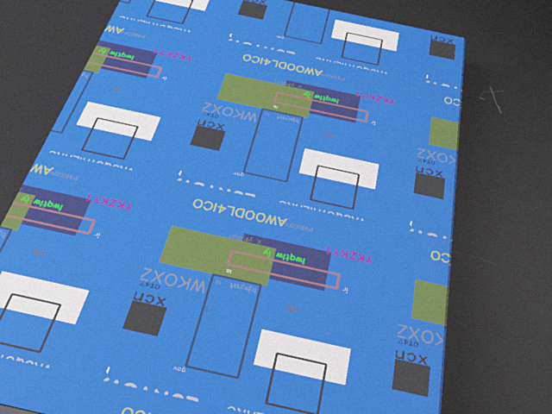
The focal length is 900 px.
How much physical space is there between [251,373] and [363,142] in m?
0.123

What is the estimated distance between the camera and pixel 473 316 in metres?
0.341

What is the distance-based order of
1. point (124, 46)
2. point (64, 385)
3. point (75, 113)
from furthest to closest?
1. point (124, 46)
2. point (75, 113)
3. point (64, 385)

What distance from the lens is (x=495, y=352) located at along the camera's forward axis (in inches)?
13.02

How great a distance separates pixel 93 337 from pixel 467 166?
18.5 cm

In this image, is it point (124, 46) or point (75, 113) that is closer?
point (75, 113)

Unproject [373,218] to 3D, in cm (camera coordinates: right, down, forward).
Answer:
(3.8, 0.5, 35.0)

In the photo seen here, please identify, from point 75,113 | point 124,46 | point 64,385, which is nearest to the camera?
point 64,385

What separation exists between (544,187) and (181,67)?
167 millimetres

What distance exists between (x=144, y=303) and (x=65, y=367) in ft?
0.117

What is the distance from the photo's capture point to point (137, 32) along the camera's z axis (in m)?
0.409

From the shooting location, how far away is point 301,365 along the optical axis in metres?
0.301

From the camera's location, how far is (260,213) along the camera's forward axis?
34.4 centimetres

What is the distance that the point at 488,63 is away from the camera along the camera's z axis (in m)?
0.447

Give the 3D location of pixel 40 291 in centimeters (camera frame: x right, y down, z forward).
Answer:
(-8.1, 2.9, 30.8)

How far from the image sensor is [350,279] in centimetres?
32.8

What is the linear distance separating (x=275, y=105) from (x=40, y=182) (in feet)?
0.347

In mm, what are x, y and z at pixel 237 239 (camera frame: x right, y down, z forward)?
(-14, 12, 334)

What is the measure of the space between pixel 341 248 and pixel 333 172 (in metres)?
0.040

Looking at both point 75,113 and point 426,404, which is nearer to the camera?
point 426,404

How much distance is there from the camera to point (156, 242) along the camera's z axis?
329 millimetres

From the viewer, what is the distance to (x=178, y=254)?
0.327 meters

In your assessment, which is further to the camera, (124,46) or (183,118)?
(124,46)
